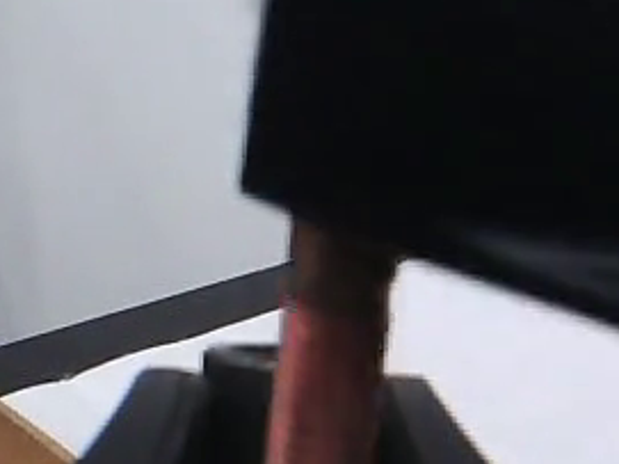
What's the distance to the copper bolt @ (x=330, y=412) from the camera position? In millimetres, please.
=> About 97 mm.
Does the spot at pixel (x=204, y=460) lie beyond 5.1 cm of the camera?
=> yes
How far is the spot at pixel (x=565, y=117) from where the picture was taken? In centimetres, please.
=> The spot at pixel (x=565, y=117) sits about 7.6 cm away.
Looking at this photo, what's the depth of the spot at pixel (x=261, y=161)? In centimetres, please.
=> The camera is 8.0 cm from the spot at pixel (x=261, y=161).
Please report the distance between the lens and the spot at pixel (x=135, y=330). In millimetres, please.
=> That's 716 mm.
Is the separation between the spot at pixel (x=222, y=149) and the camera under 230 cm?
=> yes
